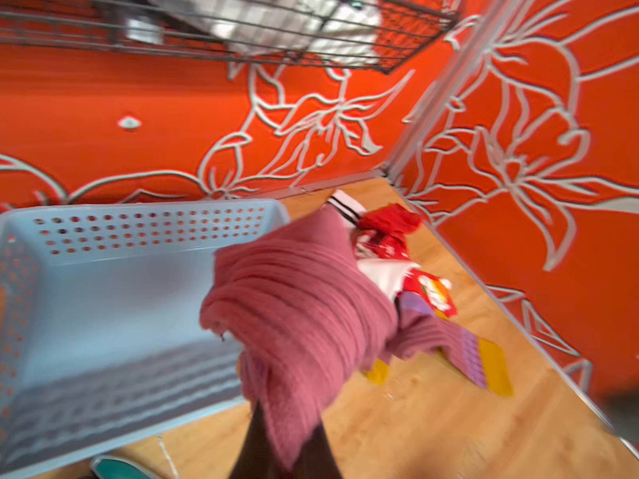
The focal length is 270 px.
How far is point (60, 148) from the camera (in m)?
0.287
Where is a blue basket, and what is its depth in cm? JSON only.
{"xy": [109, 368], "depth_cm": 27.1}
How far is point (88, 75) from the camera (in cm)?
25.4
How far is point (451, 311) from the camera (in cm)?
44.3
